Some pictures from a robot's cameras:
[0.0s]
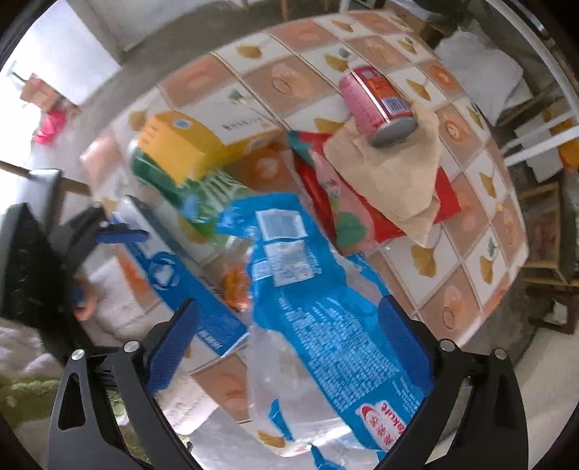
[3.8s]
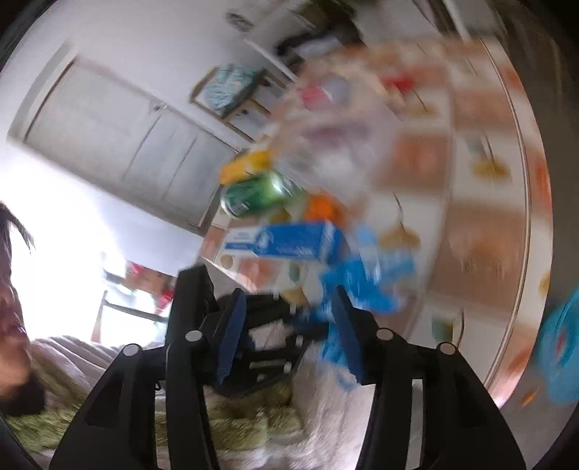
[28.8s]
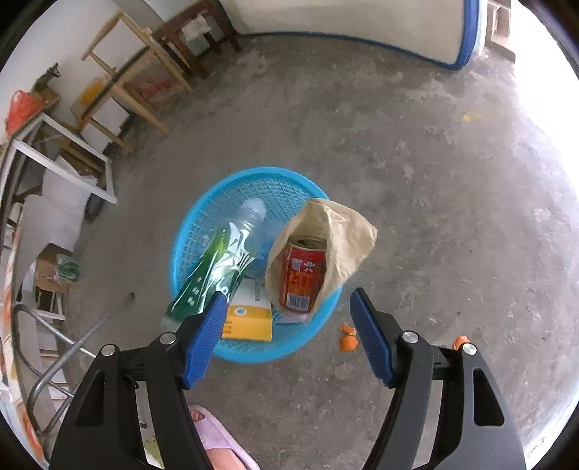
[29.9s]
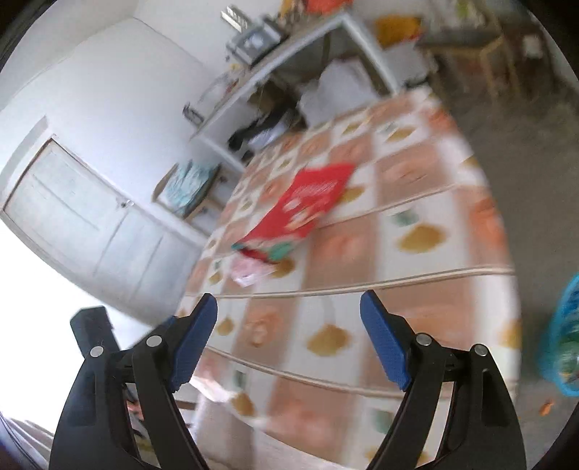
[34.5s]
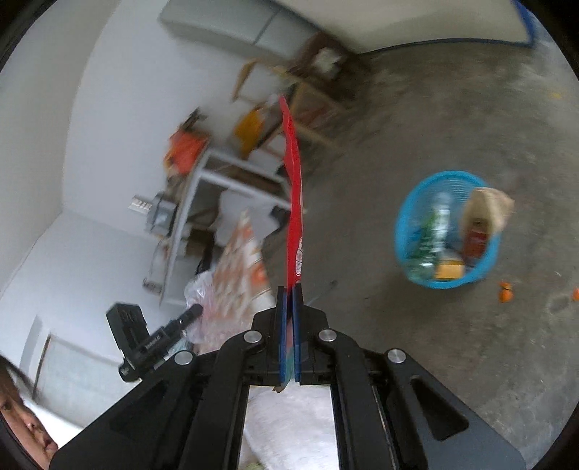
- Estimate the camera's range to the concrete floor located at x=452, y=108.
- 54.5 cm
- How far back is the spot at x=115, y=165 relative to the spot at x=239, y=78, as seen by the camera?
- 85.7 cm
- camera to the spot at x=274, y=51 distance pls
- 126.6 cm
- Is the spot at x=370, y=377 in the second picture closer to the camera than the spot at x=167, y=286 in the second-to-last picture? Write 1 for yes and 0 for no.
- 1
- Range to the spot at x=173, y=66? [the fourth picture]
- 165.7 cm
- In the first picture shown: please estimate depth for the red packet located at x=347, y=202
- 20.2 cm
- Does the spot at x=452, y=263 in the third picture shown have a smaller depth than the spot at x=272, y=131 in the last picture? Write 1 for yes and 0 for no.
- 1
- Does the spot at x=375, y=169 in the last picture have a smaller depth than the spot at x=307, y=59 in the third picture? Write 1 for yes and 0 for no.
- 0
